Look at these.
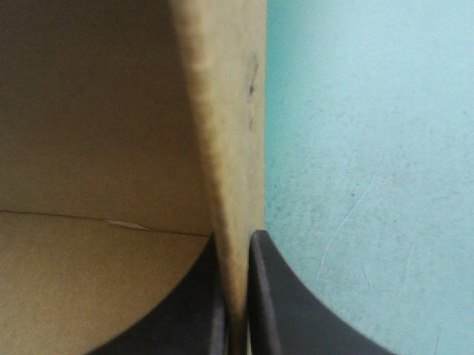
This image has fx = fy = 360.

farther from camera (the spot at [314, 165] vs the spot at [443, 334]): The spot at [314, 165]
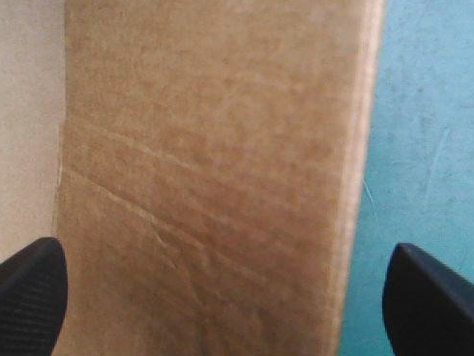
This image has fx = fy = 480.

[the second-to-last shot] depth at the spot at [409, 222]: 240 mm
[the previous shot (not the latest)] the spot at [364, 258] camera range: 230 mm
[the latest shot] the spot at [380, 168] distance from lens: 187 mm
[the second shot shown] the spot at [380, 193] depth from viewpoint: 190 mm
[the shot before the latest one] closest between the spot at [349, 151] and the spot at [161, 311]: The spot at [161, 311]
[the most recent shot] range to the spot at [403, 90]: 178 mm
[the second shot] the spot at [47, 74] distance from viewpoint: 185 mm
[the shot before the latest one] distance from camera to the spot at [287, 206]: 257 mm
